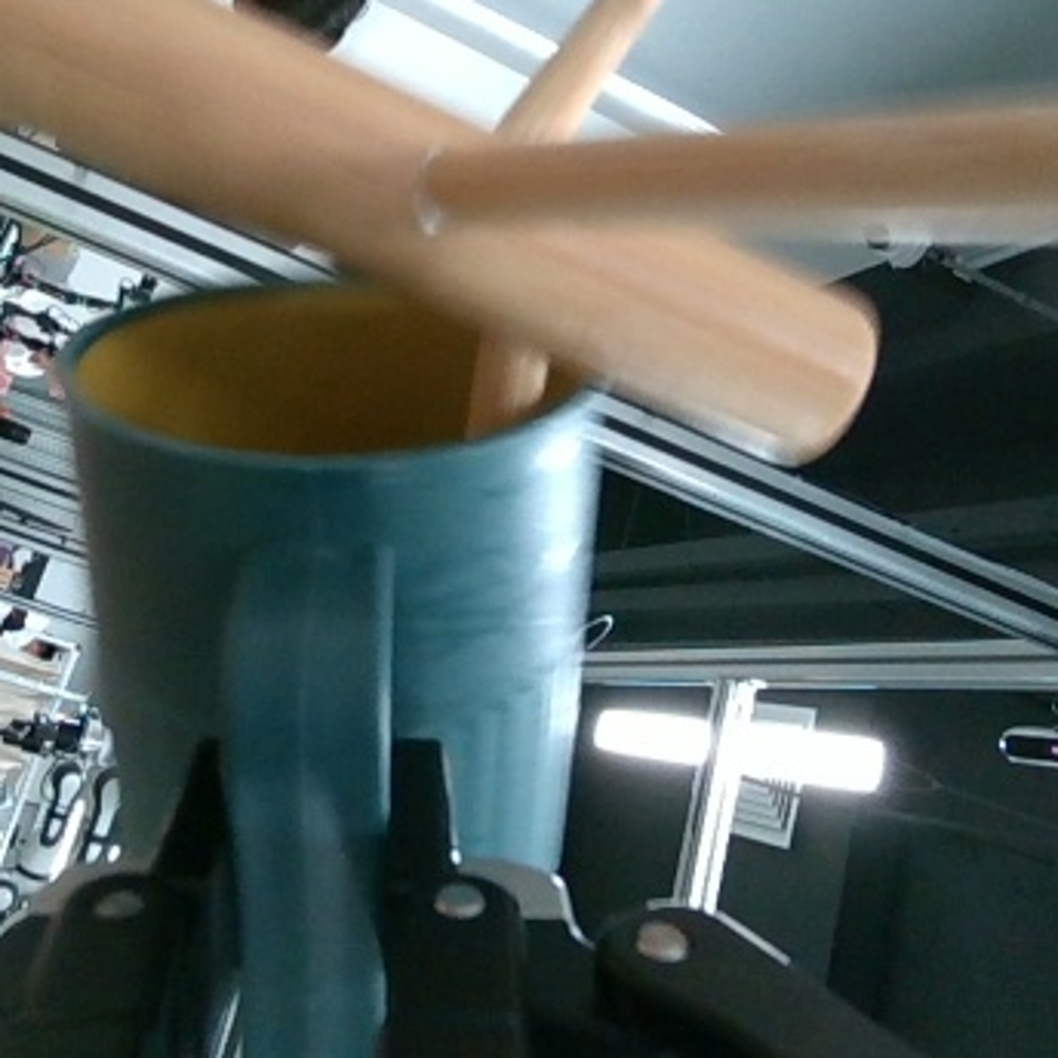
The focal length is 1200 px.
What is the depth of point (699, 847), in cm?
147.4
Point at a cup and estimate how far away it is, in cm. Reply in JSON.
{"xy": [324, 527], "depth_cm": 13.2}
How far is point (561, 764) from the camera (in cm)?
16.1
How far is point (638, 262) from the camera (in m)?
0.144
